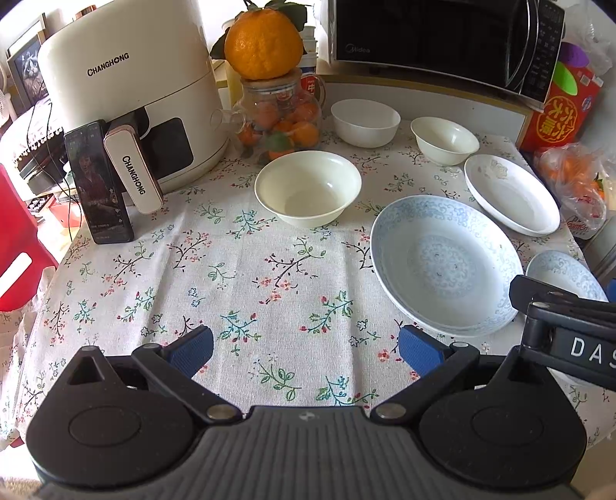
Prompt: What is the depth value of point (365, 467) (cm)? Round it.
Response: 4

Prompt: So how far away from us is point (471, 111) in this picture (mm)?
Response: 454

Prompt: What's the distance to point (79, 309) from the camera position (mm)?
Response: 259

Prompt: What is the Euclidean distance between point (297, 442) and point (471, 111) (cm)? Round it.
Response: 63

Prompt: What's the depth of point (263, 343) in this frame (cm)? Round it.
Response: 24

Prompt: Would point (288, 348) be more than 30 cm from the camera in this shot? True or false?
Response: False

